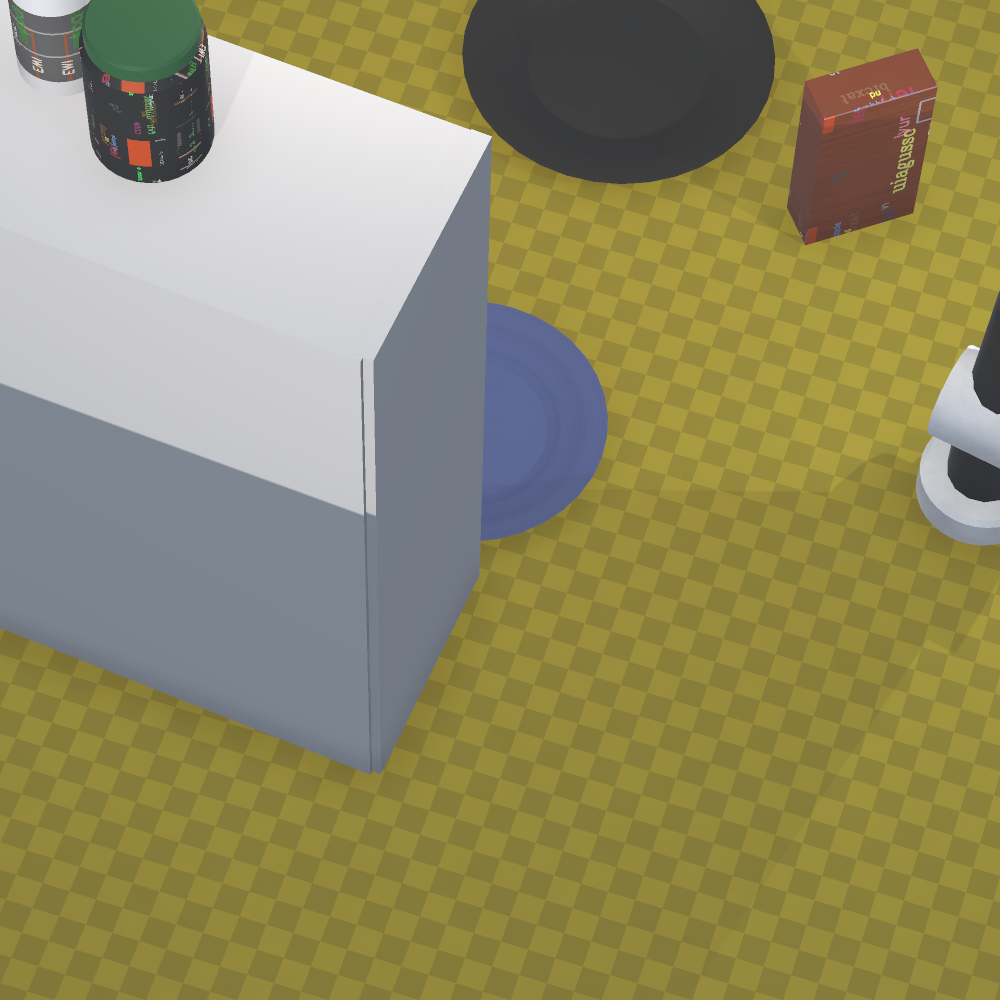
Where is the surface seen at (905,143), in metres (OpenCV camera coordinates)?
(0.315, -0.277, 3.026)

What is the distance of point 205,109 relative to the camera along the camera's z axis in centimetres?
239.9

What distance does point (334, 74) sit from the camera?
3.180 m

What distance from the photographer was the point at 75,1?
2388 mm

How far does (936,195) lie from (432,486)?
25.75 inches

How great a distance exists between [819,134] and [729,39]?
0.241 metres

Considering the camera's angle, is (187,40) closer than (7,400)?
Yes

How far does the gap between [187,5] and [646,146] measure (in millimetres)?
844

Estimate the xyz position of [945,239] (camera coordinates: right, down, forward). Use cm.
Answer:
(35.6, -20.8, 310.9)

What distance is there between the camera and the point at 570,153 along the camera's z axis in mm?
3129

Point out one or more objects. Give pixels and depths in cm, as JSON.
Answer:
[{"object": "box", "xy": [861, 146], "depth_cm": 300.7}]

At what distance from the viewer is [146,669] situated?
2.871 meters

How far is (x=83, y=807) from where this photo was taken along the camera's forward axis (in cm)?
284.4

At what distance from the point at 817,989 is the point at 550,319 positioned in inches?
23.49

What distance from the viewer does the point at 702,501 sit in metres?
2.984

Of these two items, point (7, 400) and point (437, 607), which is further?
point (437, 607)

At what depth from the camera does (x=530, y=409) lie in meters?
3.018
